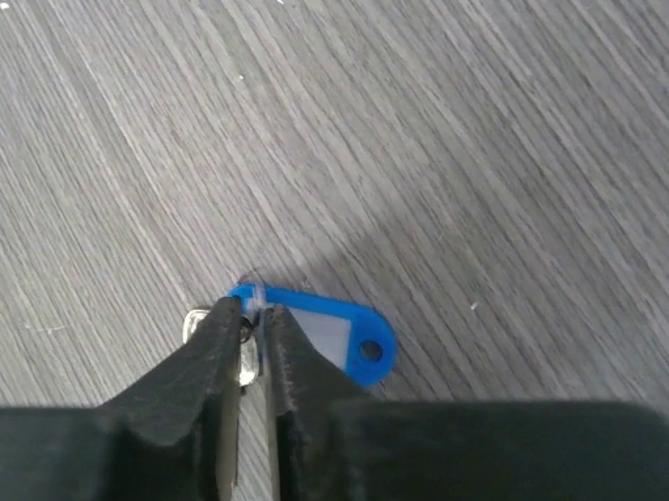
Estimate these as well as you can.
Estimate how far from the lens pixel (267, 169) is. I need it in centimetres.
15.1 cm.
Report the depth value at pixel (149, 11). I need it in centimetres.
15.6 cm.
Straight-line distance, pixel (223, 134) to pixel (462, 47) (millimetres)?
64 mm.
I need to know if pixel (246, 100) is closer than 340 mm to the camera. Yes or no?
Yes.
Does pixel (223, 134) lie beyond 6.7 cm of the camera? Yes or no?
Yes.
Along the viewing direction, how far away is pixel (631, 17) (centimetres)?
12.9 cm.
